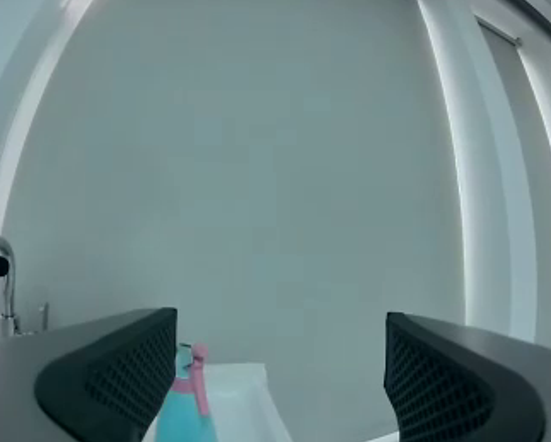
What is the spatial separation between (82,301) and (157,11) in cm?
95.2

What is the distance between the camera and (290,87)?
2.442 ft

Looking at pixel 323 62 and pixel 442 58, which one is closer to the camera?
pixel 323 62

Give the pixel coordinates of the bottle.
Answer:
[185, 434]

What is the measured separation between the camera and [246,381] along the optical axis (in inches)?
18.65

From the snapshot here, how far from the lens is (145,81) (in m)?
0.66

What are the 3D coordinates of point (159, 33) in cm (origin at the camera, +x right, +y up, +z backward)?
(-39.0, 61.3, -68.1)

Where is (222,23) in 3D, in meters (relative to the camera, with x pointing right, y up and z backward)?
(-0.186, 0.675, -0.726)

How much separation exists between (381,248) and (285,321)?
0.35 meters

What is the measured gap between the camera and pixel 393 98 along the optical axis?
820 millimetres

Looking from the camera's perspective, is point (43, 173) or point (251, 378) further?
point (43, 173)

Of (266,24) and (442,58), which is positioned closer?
(266,24)

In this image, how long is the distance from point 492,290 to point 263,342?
0.75m

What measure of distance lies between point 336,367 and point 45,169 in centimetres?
98.9

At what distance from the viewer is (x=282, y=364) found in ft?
2.11

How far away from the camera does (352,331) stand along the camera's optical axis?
2.278ft

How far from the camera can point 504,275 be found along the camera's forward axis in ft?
2.16

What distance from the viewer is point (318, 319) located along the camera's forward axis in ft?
2.23
